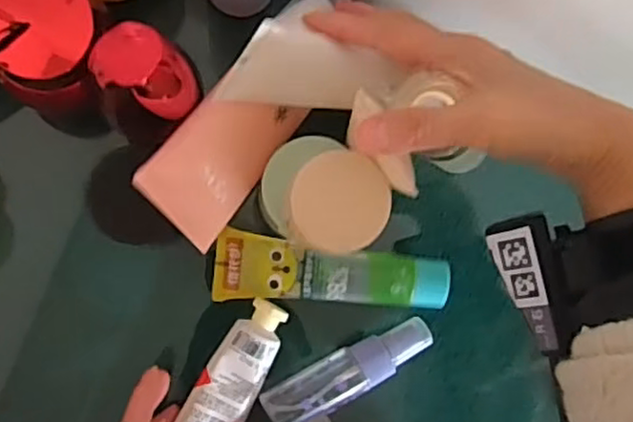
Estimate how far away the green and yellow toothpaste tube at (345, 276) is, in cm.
39.9
